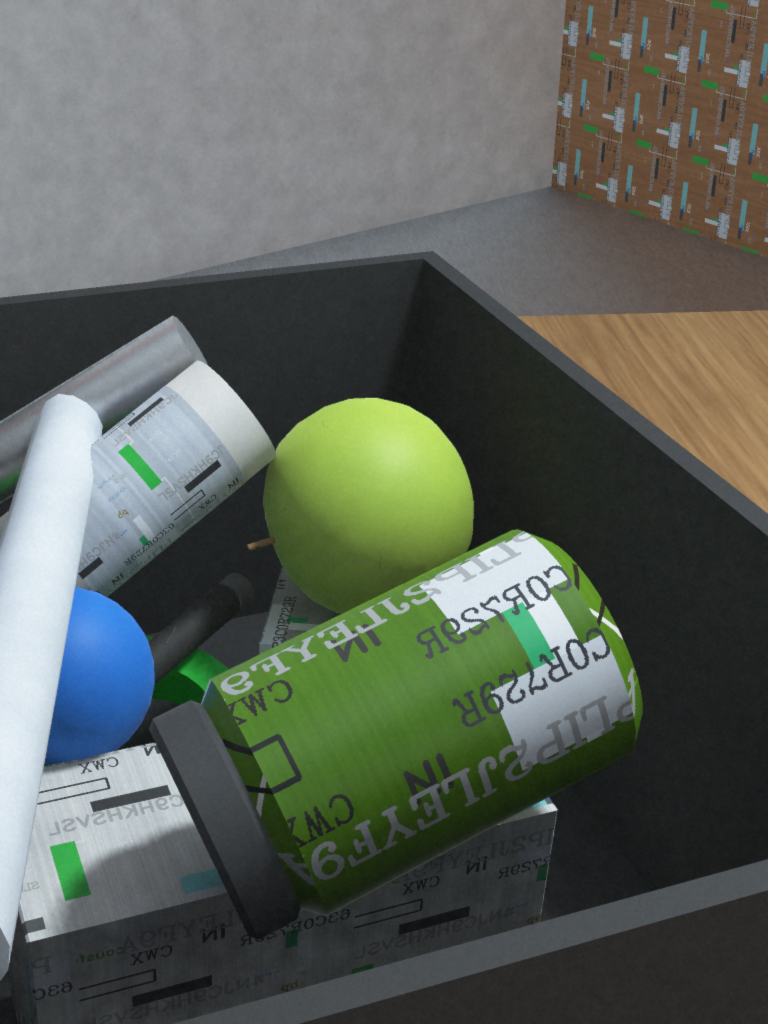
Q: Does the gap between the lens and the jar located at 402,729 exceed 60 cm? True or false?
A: False
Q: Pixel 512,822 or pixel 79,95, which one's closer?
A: Pixel 512,822
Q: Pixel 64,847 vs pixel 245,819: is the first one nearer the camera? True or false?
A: False
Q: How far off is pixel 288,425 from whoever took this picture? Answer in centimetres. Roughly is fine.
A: 68 cm
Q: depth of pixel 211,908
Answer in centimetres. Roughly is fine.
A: 43 cm
